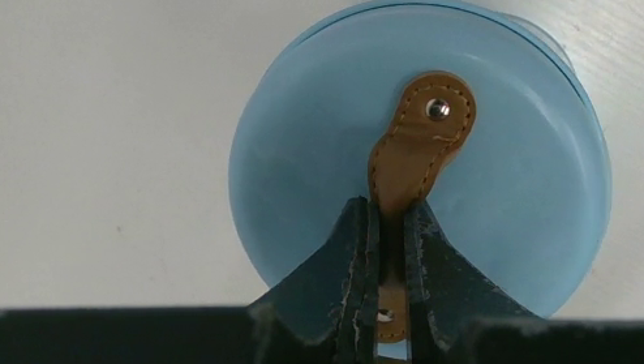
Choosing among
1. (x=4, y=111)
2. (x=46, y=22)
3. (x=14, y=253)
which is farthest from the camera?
(x=14, y=253)

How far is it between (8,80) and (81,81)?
0.214 feet

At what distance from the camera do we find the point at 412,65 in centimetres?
13.7

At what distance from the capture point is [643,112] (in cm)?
29.4

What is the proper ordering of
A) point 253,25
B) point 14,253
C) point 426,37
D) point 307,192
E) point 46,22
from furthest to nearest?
1. point 14,253
2. point 46,22
3. point 253,25
4. point 307,192
5. point 426,37

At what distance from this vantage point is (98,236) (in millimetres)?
468

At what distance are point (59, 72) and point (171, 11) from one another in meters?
0.107

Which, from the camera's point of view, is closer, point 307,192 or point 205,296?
point 307,192

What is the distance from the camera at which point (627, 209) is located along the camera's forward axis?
1.031 feet

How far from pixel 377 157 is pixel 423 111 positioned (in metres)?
0.016

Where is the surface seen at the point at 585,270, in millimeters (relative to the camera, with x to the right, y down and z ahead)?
(72, 25, 149)

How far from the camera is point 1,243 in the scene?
0.507 metres

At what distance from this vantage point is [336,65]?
143 mm

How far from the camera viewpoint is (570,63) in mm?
298

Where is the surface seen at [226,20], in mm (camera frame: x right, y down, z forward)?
(-60, -104, 368)

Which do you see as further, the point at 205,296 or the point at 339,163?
the point at 205,296

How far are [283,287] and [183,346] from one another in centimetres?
5.5

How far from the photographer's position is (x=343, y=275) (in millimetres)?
91

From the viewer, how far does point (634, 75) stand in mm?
289

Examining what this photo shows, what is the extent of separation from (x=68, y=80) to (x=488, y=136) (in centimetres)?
37.1

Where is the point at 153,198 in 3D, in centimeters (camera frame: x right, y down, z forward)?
(-12.1, 1.1, 43.6)

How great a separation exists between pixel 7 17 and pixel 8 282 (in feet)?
0.736

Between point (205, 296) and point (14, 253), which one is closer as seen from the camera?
point (205, 296)
